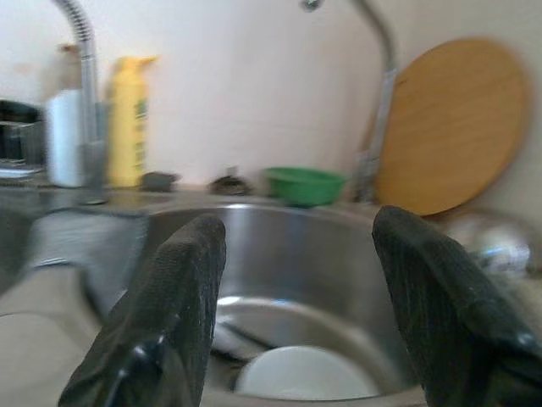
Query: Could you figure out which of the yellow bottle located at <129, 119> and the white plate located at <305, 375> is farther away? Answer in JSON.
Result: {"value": "yellow bottle"}
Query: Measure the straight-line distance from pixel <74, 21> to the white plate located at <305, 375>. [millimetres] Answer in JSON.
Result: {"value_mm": 497}
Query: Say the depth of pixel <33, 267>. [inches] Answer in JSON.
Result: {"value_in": 11.0}
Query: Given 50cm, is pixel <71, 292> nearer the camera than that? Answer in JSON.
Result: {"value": true}
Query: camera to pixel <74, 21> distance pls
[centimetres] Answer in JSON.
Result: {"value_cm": 39.7}
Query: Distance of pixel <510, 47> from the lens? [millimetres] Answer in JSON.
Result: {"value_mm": 483}
